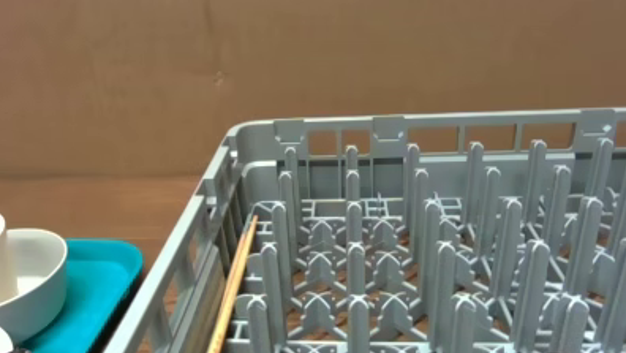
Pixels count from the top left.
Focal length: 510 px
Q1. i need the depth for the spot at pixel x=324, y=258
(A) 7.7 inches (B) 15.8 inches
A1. B

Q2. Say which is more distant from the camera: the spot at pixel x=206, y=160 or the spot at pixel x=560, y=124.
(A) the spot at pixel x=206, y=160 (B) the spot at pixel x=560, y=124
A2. A

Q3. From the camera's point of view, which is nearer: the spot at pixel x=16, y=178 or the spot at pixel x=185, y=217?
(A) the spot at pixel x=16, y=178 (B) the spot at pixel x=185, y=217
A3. B

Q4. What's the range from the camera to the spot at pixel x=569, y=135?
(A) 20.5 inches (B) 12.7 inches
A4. A

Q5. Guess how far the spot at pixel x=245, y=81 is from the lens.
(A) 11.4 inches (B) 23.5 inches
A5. B

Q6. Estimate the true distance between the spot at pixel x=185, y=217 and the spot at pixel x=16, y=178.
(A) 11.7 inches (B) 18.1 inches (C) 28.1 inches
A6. B

